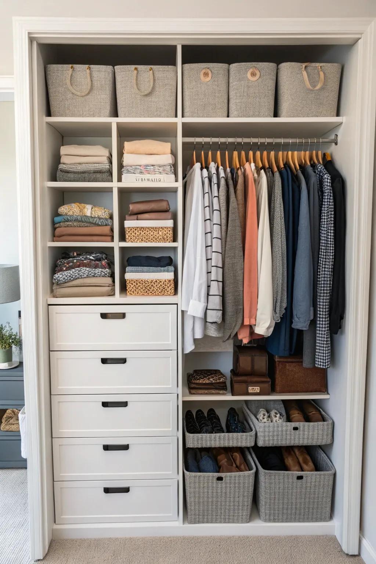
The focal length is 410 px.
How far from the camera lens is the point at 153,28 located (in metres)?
1.77

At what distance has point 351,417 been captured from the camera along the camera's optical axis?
6.32ft

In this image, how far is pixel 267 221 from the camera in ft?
6.33

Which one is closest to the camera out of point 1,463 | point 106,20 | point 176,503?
point 106,20

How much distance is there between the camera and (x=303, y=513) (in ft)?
6.78

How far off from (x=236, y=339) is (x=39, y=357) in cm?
108

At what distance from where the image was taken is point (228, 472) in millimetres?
2055

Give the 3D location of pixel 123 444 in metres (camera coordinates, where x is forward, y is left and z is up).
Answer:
(2.04, 0.32, -0.81)

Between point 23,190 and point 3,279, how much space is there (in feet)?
2.53

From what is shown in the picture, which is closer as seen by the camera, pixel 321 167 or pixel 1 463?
pixel 321 167

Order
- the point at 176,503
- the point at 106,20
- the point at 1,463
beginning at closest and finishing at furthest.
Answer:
the point at 106,20 < the point at 176,503 < the point at 1,463

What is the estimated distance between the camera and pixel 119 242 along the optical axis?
2.00m

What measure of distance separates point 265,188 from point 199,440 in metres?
1.29

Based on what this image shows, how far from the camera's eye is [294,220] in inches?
77.7

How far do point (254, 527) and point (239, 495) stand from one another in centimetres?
20

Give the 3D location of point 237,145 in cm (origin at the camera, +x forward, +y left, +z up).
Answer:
(229, -27, 76)

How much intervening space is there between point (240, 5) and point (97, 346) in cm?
166

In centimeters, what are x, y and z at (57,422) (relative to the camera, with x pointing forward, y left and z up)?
(202, 64, -69)

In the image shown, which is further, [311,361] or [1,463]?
[1,463]

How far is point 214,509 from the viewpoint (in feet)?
6.73

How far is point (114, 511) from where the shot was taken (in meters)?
2.07

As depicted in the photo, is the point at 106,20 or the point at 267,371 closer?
the point at 106,20

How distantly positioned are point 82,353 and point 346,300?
1.29 meters
